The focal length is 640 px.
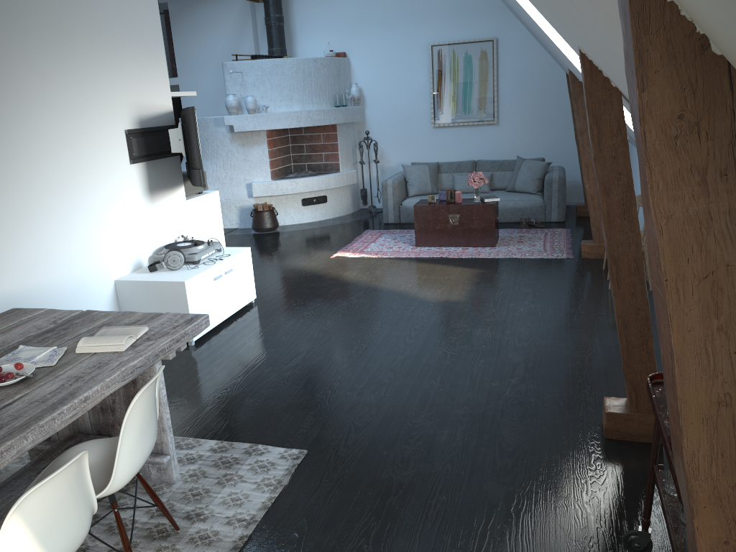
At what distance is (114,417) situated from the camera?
299 centimetres

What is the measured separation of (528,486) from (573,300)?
2.70 metres

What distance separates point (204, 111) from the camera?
1036 cm

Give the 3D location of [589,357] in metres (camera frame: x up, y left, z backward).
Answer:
(-0.53, -1.43, -4.11)

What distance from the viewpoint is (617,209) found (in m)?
2.86

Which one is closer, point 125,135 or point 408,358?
point 408,358

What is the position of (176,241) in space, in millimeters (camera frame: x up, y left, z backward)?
(305, 1677, -5581)

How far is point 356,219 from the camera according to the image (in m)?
9.38

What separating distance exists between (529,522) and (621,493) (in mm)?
459

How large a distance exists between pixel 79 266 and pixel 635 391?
3.64 meters

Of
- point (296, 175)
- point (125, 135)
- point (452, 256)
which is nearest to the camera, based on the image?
point (125, 135)

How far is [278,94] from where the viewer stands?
888 centimetres

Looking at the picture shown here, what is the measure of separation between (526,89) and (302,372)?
650 centimetres

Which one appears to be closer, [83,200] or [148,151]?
[83,200]

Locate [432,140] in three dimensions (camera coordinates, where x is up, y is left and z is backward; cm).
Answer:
(205, -98, -967)

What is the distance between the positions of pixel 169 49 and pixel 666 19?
34.9 feet

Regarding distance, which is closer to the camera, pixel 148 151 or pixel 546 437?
pixel 546 437

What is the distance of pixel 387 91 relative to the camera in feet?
31.7

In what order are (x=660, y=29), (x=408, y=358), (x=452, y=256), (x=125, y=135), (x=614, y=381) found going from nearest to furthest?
(x=660, y=29) < (x=614, y=381) < (x=408, y=358) < (x=125, y=135) < (x=452, y=256)

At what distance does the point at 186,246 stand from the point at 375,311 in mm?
1634

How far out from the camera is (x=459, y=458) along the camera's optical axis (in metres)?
3.08

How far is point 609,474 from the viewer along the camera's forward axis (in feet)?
9.43

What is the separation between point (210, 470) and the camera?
310cm
